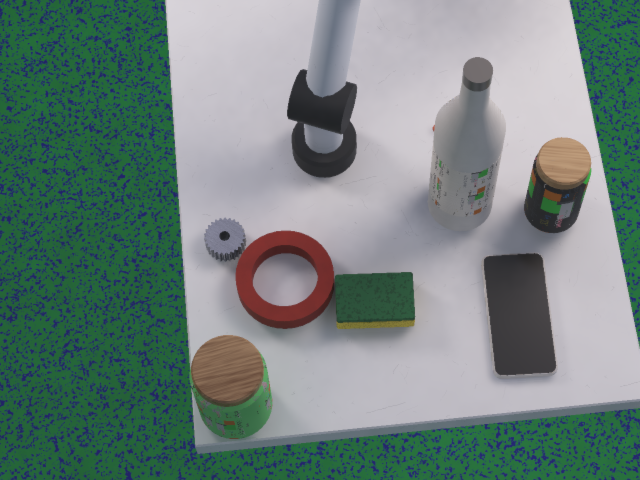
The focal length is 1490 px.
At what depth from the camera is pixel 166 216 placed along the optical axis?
109.38 inches

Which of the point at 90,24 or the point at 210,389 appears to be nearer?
the point at 210,389

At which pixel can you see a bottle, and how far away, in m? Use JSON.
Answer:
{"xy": [466, 152], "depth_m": 1.568}

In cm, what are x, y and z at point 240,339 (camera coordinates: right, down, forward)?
(-8.3, 10.4, 156.1)

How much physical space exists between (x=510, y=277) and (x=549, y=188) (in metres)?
0.125

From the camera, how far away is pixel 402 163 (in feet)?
5.839

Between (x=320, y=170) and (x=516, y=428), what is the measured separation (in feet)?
3.260

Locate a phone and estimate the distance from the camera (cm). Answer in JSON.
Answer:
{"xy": [519, 316], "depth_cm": 168.6}

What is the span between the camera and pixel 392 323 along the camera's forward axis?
66.15 inches

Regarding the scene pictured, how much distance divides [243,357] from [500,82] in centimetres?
51.3

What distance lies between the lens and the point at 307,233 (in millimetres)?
1745

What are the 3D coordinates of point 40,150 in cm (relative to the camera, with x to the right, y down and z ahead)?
(-53.4, -17.1, 284.3)

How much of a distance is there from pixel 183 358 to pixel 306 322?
1001mm

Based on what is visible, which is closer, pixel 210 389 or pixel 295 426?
pixel 210 389

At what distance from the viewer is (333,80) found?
1.642 meters

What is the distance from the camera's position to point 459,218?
1710mm

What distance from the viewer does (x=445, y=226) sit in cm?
174.0

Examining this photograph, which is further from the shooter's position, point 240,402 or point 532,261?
point 532,261

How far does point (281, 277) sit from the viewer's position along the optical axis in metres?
1.722
